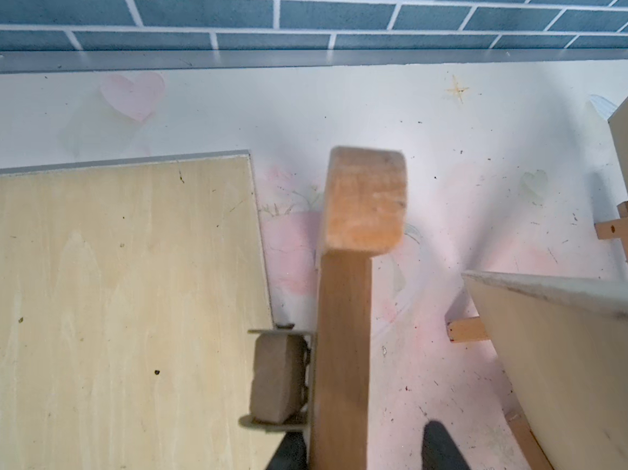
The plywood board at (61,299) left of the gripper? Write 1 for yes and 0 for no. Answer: 1
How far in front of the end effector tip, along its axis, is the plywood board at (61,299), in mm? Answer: 160
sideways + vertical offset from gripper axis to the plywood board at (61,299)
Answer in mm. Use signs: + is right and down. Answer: [-230, 85]
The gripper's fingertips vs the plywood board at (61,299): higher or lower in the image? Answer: lower
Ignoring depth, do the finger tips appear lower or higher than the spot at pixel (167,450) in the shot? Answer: higher
